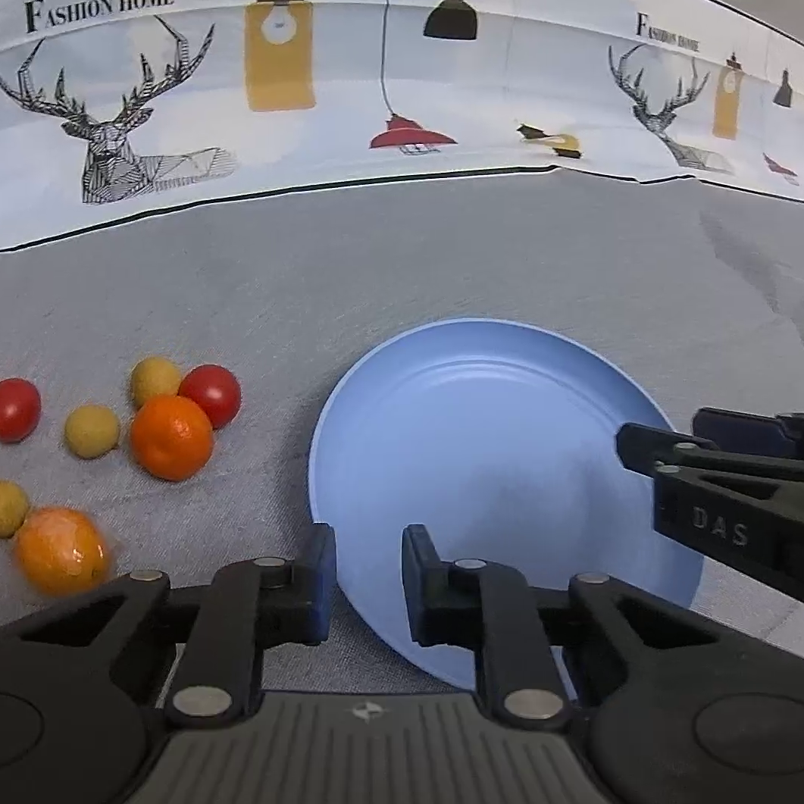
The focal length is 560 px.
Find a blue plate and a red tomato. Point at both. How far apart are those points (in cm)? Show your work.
Blue plate: pixel (477, 430), depth ~ 28.3 cm
Red tomato: pixel (211, 385), depth ~ 26.1 cm
Gap across the image ~ 13.1 cm
Depth gap = 28.3 - 26.1 = 2.2 cm
Straight-line distance = sqrt(gap across the image**2 + depth gap**2) = sqrt(13.1**2 + 2.2**2) = 13.3 cm
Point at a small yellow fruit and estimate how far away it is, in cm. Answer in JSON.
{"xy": [1, 508], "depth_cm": 20.3}
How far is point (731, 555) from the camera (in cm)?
12.5
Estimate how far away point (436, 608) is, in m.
0.099
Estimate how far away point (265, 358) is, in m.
0.298
